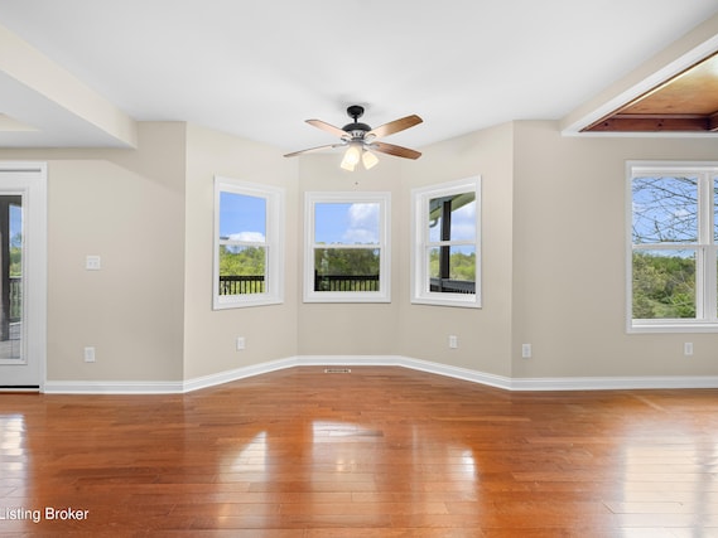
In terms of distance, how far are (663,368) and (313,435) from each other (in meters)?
3.53

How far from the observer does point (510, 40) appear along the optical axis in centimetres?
255

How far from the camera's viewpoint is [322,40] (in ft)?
8.32

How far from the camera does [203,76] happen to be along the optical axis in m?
2.99

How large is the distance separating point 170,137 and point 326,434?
3057mm

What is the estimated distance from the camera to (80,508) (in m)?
2.02

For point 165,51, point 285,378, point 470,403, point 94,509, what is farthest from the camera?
point 285,378

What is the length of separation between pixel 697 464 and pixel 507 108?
295 centimetres

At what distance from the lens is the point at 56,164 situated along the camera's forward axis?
12.6ft

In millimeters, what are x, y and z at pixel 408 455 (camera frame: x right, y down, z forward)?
(307, 1172, 2591)

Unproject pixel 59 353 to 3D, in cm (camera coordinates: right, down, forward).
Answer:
(-285, 81, 386)

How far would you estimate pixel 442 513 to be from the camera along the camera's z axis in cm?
201

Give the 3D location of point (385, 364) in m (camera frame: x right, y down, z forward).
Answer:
(0.31, 1.15, 4.92)

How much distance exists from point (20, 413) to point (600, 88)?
532 cm

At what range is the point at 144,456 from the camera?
2.56m

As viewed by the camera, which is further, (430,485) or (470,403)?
(470,403)

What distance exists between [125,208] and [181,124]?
97cm

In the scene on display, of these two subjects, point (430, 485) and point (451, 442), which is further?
point (451, 442)

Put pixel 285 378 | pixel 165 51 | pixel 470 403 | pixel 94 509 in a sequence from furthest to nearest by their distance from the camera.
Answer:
pixel 285 378
pixel 470 403
pixel 165 51
pixel 94 509

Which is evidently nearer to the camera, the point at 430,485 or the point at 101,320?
the point at 430,485

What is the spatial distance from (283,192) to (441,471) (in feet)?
11.3

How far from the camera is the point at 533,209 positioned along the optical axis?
404cm

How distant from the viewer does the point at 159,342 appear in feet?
12.8
